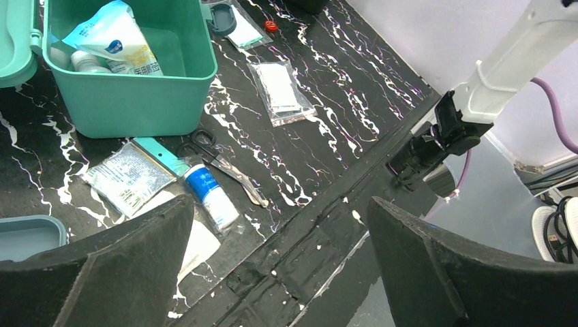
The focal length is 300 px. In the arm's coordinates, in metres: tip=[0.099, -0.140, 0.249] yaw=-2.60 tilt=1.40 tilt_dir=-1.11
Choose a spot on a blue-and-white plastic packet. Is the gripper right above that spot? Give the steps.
Blue-and-white plastic packet: pixel (107, 37)
Spot straight below the gripper: (198, 272)
Error right in the image ~ -0.150 m
Error up in the image ~ 0.233 m
Image right, in the arm's axes = (cos(yaw), sin(yaw)) = (cos(-2.60), sin(-2.60)) = (-0.857, -0.516)
Image up, in the arm's axes = (-sin(yaw), cos(yaw)) = (0.516, -0.857)
Move = error right * image right + error up * image up = -0.150 * (-0.857, -0.516) + 0.233 * (0.516, -0.857) = (0.249, -0.122) m
Goal = tip + move = (0.099, -0.140) + (0.249, -0.122) = (0.348, -0.262) m
Distance to move = sqrt(0.249**2 + (-0.122)**2) = 0.277 m
Lined up (within 0.02 m)? 0.277 >= 0.02, so no
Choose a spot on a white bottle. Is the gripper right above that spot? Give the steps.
White bottle: pixel (85, 61)
Spot straight below the gripper: (198, 272)
Error right in the image ~ -0.174 m
Error up in the image ~ 0.224 m
Image right, in the arm's axes = (cos(yaw), sin(yaw)) = (cos(-2.60), sin(-2.60)) = (-0.857, -0.516)
Image up, in the arm's axes = (-sin(yaw), cos(yaw)) = (0.516, -0.857)
Move = error right * image right + error up * image up = -0.174 * (-0.857, -0.516) + 0.224 * (0.516, -0.857) = (0.265, -0.102) m
Goal = tip + move = (0.099, -0.140) + (0.265, -0.102) = (0.364, -0.242) m
Distance to move = sqrt(0.265**2 + (-0.102)**2) = 0.284 m
Lined up (within 0.02 m)? 0.284 >= 0.02, so no
